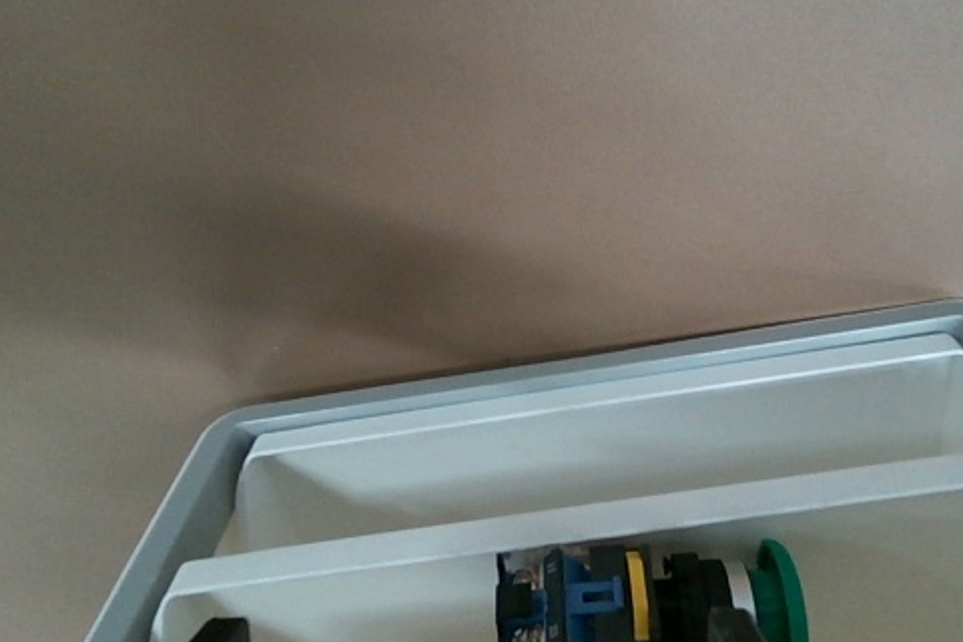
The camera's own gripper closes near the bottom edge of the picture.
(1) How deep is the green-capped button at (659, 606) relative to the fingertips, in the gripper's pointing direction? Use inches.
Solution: 1.2 inches
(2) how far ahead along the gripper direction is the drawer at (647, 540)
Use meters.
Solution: 0.042 meters
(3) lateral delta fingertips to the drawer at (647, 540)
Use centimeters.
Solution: Right by 4.0 centimeters
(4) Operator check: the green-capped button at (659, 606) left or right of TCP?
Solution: Right
